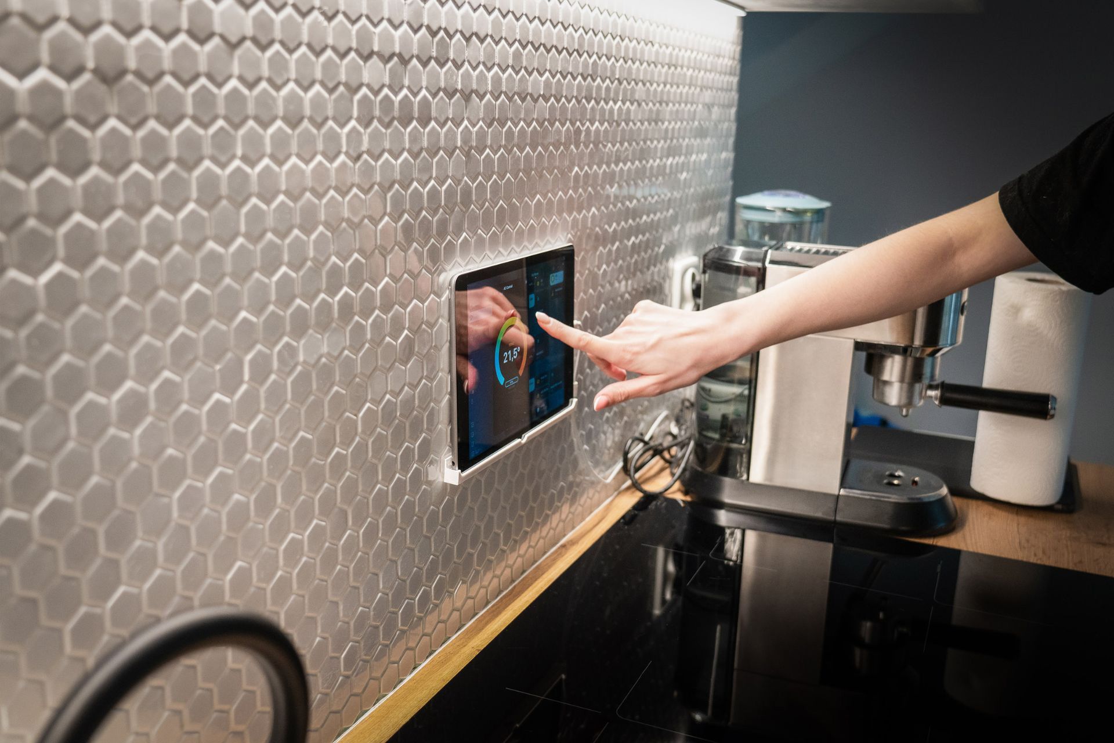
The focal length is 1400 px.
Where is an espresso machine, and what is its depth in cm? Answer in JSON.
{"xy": [811, 408], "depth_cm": 145.0}
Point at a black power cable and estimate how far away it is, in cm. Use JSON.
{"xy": [661, 449], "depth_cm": 156.2}
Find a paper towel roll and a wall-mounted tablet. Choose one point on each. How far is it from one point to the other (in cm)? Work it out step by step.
Paper towel roll: at (1030, 367), depth ≈ 148.6 cm
Wall-mounted tablet: at (508, 352), depth ≈ 121.7 cm
Gap across the image ≈ 54.6 cm
Depth gap = 148.6 − 121.7 = 26.9 cm
Straight-line distance = √(gap across the image² + depth gap²) = √(54.6² + 26.9²) = 60.9 cm
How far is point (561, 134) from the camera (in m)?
1.28
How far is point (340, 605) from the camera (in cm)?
107.3
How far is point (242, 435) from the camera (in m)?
0.98
